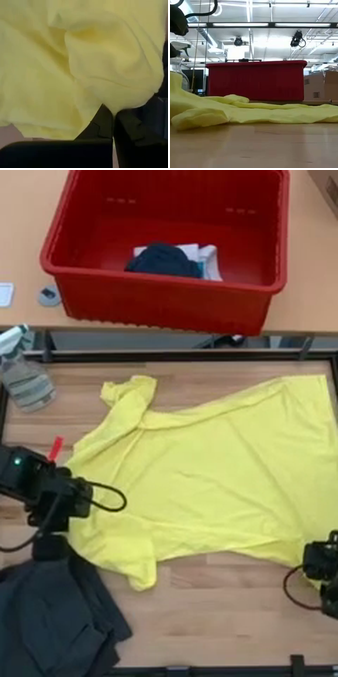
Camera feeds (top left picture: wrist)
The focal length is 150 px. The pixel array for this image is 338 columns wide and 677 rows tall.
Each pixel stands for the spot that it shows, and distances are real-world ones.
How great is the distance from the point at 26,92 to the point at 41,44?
0.178 feet

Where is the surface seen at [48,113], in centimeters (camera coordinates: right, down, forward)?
(-3.8, 3.2, 17.0)

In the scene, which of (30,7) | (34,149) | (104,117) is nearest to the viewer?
(34,149)

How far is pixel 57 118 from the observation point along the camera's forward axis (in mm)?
169

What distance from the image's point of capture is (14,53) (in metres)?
0.167

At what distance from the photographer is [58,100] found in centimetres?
16.8

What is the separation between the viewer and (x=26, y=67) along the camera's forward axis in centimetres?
16.9

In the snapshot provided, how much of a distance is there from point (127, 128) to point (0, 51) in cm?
15.5

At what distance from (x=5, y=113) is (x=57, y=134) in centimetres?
6.0

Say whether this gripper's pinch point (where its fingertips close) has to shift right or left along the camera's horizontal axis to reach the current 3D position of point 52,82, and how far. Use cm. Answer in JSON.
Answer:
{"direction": "left", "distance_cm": 5.6}

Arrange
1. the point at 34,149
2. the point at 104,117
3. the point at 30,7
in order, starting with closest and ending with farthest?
the point at 34,149, the point at 104,117, the point at 30,7

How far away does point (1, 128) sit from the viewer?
18.5 centimetres

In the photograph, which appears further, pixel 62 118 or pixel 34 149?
pixel 62 118

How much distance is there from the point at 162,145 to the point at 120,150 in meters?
0.048

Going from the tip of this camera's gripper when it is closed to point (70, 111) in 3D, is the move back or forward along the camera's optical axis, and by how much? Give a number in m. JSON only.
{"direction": "forward", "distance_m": 0.058}

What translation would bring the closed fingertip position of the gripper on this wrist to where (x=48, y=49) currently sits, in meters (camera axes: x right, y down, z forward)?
(-0.060, -0.056, 0.055)

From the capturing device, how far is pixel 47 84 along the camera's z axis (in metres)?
0.169

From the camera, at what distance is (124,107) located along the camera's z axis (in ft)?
0.336

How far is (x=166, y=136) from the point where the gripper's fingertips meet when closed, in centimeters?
8.8

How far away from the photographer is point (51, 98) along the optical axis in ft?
0.555

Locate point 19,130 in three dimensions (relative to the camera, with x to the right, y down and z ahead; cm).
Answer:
(-7.2, 5.3, 18.1)

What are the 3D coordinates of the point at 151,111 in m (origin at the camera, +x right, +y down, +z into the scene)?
(0.072, 0.030, 0.153)

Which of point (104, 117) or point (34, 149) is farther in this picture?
point (104, 117)

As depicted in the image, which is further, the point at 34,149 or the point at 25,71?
the point at 25,71

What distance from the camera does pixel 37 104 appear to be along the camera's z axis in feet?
0.563

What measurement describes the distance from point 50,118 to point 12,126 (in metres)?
0.050

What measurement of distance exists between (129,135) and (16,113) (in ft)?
0.468
